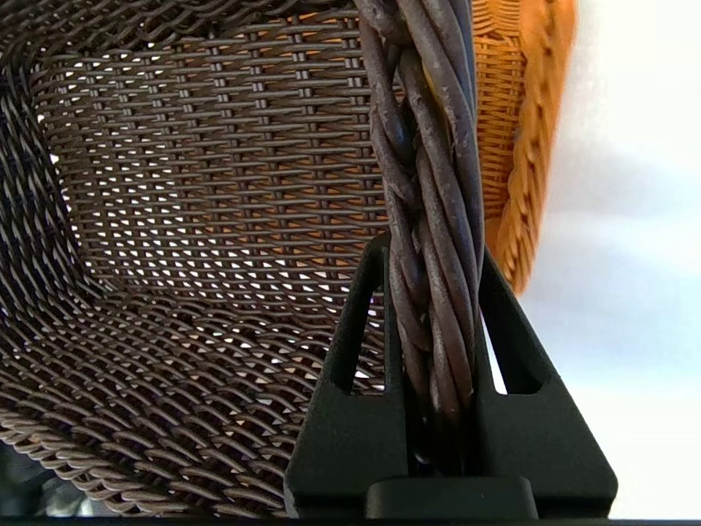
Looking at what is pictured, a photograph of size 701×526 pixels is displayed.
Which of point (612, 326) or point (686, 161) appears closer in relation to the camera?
point (686, 161)

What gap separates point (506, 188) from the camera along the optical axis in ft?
0.912

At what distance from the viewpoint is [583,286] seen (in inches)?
13.05

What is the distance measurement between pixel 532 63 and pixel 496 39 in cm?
2.4

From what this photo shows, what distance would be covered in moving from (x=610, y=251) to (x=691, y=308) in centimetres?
6.1

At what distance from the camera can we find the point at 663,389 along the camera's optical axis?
0.314 m

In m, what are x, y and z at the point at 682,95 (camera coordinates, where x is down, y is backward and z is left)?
(-0.102, -0.275, -0.202)

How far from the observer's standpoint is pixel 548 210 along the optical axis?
33.4 centimetres

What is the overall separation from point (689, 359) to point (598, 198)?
12.4 centimetres

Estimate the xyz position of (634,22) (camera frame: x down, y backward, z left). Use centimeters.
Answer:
(-14.9, -28.2, -17.6)

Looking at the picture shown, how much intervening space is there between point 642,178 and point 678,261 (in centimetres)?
5.9

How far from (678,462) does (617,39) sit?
29.1 cm

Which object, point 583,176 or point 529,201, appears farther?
point 583,176

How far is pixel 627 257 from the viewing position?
31.1cm

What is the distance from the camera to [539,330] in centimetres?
35.7

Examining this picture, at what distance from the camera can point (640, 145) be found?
29.3 cm

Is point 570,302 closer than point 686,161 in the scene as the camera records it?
No

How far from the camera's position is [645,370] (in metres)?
0.319

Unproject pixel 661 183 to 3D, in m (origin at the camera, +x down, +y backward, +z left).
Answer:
(-0.051, -0.291, -0.199)

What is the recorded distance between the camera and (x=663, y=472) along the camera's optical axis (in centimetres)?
32.5

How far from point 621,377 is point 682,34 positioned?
8.92 inches
